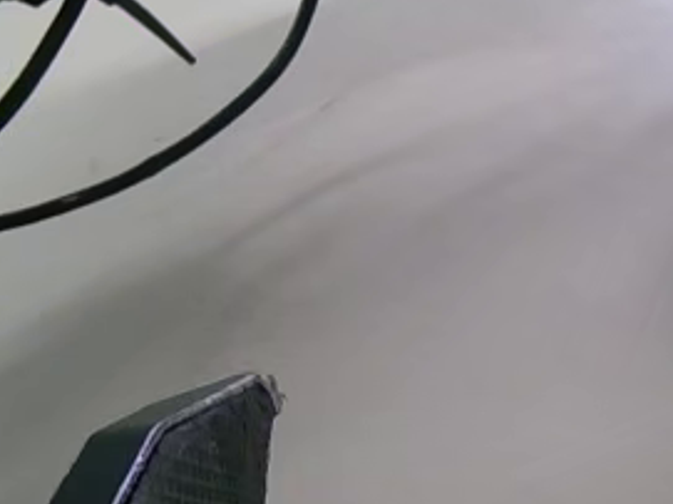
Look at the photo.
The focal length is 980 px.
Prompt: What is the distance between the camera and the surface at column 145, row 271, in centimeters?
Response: 31.3 cm

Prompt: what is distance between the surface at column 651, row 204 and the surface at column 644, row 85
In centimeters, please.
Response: 6.2 cm

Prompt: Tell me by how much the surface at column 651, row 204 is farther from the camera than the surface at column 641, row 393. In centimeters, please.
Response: 4.9 cm

